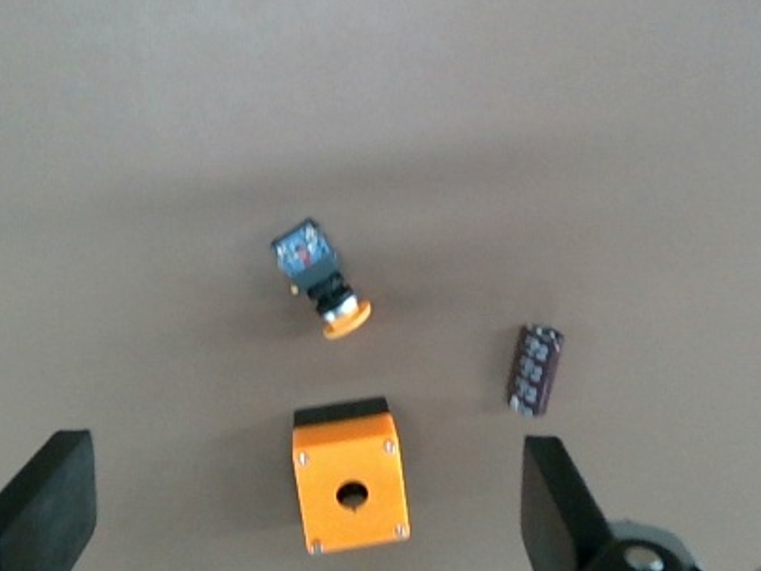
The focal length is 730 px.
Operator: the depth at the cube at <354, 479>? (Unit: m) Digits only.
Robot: 0.496
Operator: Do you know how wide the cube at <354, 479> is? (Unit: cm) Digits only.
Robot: 7.5
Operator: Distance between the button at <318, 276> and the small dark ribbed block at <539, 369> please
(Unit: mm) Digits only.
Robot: 176
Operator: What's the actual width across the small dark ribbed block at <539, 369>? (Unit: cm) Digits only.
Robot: 3.4
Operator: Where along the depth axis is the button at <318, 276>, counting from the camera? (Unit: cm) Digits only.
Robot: 51.5
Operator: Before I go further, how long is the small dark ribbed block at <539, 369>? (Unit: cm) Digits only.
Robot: 6.9
